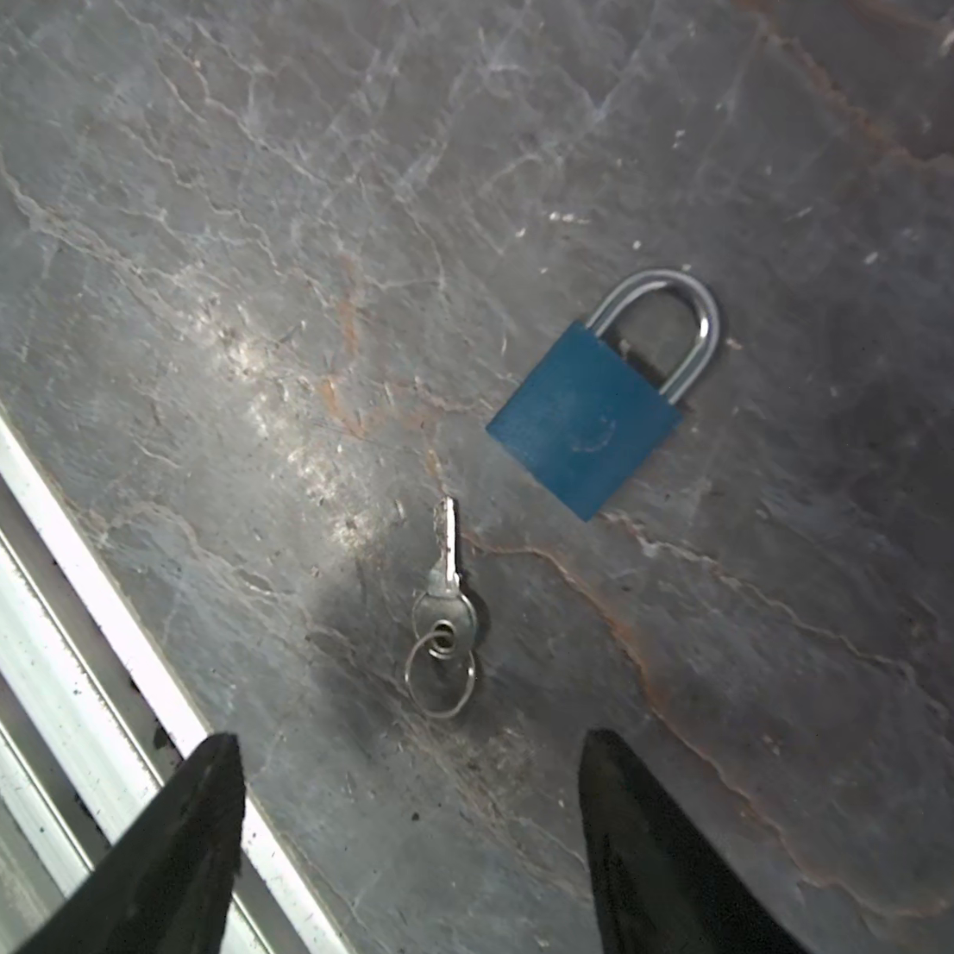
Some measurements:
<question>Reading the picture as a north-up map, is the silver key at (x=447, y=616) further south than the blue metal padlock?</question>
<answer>Yes</answer>
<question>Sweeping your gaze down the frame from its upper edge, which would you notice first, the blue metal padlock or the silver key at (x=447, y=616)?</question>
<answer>The blue metal padlock</answer>
